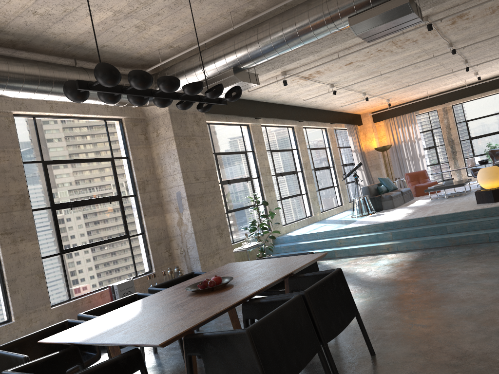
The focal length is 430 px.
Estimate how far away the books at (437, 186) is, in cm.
1096.5
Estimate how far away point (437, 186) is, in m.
10.963
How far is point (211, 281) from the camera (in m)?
3.814
